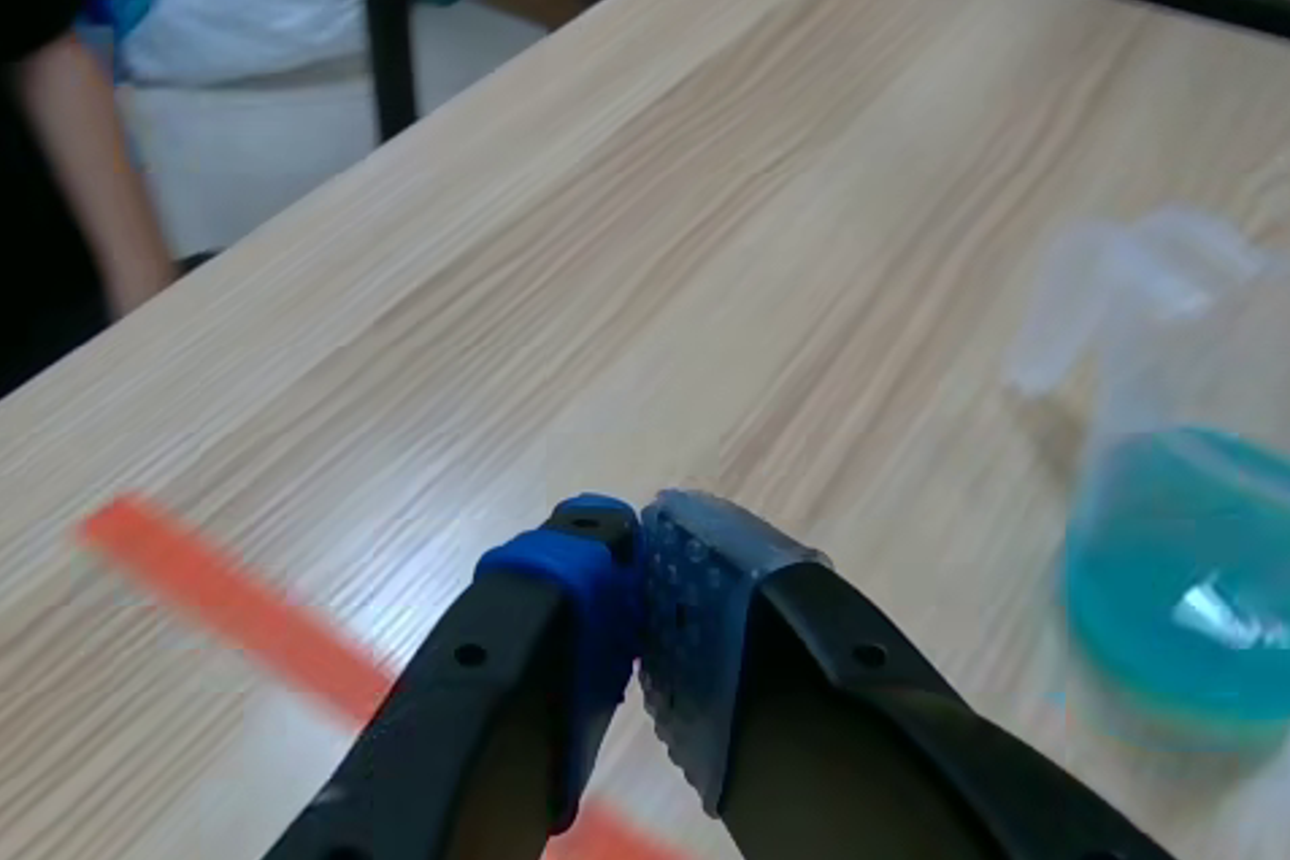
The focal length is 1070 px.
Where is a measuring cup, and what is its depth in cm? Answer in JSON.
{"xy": [1234, 550], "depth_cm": 24.2}
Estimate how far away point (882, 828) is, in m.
0.072
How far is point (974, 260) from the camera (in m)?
0.404
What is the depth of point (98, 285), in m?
0.533
